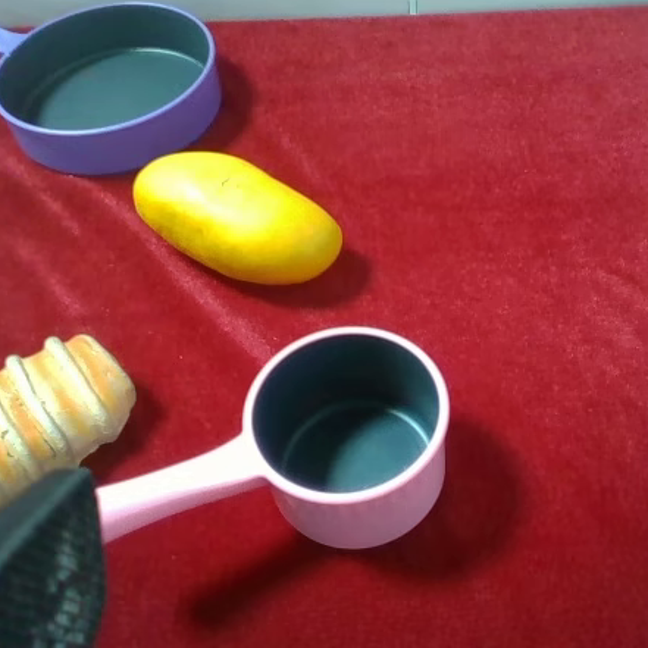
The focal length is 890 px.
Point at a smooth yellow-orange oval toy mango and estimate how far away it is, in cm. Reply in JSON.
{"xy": [238, 216], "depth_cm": 46.2}
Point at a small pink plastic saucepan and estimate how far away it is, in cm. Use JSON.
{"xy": [350, 435], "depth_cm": 43.1}
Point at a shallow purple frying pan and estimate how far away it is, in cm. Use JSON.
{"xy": [106, 85], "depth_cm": 62.0}
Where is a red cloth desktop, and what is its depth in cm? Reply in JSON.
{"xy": [619, 207], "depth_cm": 52.3}
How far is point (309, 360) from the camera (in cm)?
41.0
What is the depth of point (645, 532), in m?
0.395
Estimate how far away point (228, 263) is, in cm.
47.4
